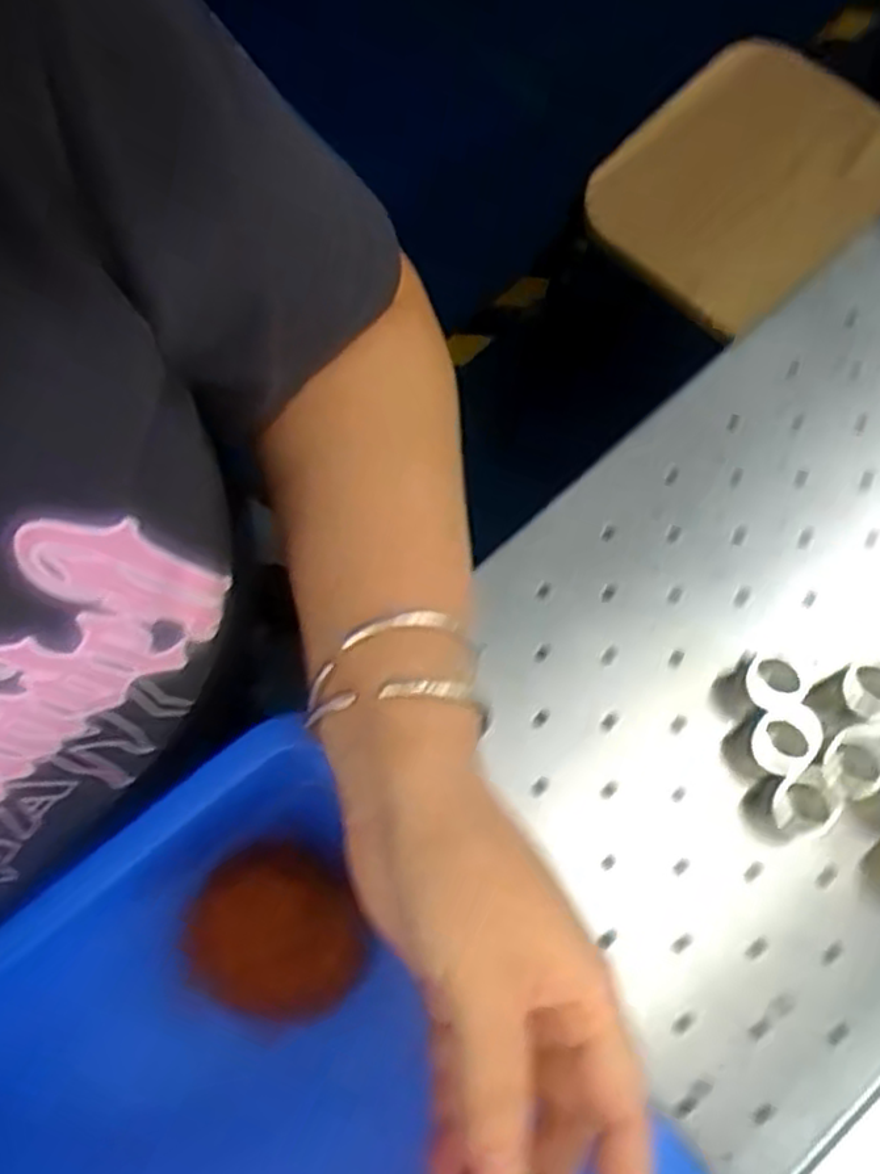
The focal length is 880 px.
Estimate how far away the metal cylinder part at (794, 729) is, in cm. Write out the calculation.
Edges: (749, 739), (823, 739)
Real size ≈ 2.8 cm
Size in the image = 823 - 749 = 74 px
Distance from the camera = focal length × real size / size in the image = 880 × 2.8 / 74 = 33.3 cm
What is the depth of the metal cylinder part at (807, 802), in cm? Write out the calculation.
Edges: (769, 802), (845, 802)
Real size ≈ 2.9 cm
Size in the image = 845 - 769 = 76 px
Distance from the camera = focal length × real size / size in the image = 880 × 2.9 / 76 = 33.6 cm
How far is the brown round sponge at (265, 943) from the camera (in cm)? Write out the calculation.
Edges: (181, 938), (371, 938)
Real size ≈ 7.2 cm
Size in the image = 371 - 181 = 190 px
Distance from the camera = focal length × real size / size in the image = 880 × 7.2 / 190 = 33.3 cm
